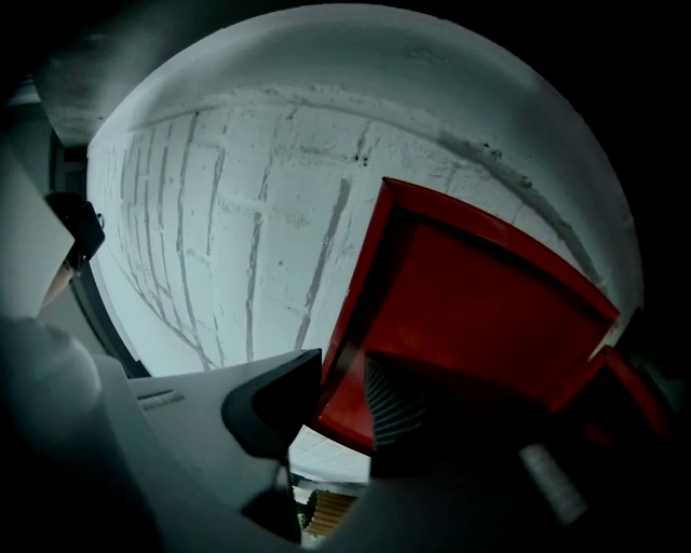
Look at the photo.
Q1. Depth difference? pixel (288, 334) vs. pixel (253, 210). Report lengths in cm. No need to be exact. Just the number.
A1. 3

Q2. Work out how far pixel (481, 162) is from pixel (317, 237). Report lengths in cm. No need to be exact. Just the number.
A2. 11

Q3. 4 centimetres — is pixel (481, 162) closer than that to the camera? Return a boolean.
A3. False

